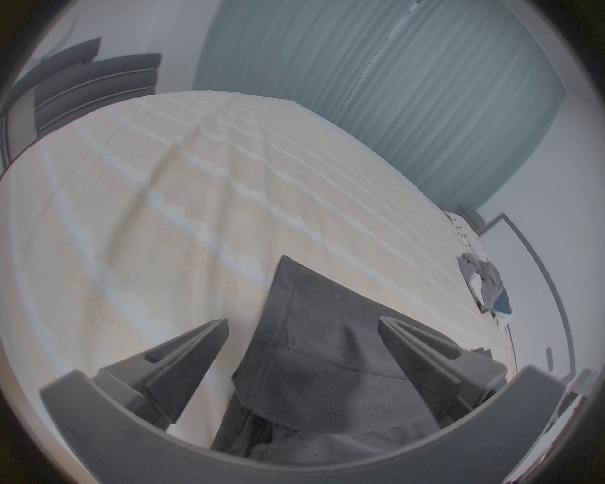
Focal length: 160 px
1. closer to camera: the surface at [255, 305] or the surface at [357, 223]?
The surface at [255, 305] is in front.
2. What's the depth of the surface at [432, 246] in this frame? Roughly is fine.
39 centimeters or so.
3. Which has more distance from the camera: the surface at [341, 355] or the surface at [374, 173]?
The surface at [374, 173], I'd say.
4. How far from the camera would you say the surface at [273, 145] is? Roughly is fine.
Close to 28 centimeters.
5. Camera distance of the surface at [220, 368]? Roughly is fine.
Somewhere near 8 centimeters.
